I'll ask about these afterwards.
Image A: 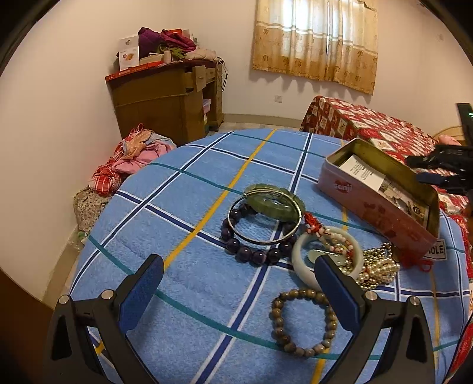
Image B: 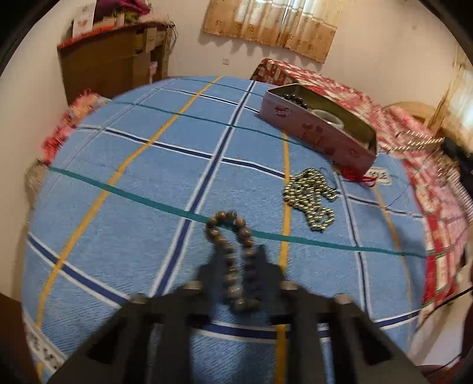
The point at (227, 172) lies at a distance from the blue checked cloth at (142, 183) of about 8.1 centimetres.
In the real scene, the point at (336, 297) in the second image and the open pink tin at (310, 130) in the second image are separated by 23.3 centimetres, point to point.
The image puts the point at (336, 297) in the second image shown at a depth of 6.6 centimetres.
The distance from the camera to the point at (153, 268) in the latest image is 10.4 centimetres.
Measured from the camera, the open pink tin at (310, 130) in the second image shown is 23.5 centimetres away.
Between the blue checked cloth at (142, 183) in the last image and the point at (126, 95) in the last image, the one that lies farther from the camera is the point at (126, 95) in the last image.
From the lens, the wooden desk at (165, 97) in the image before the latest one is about 90.0 centimetres away.
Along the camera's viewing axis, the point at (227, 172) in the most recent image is 17.5 centimetres out.
